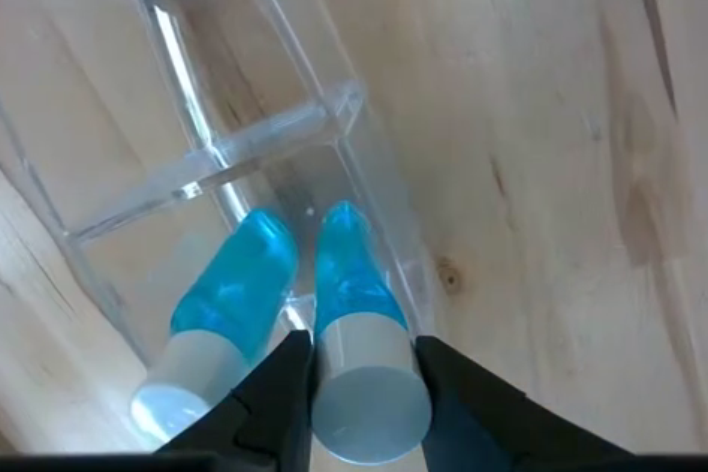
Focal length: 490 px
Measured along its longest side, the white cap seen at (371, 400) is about 3 cm.
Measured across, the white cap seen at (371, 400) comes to 2 cm.
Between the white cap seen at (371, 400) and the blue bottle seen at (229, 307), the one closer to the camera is the white cap.
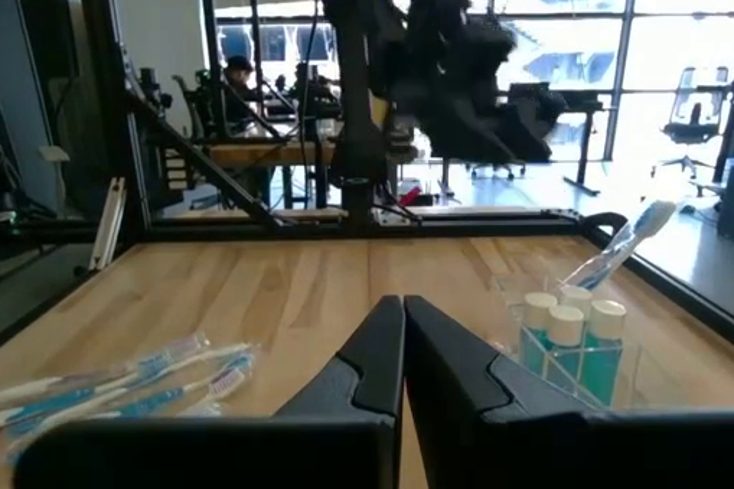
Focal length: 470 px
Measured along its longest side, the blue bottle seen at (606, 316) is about 7 cm.
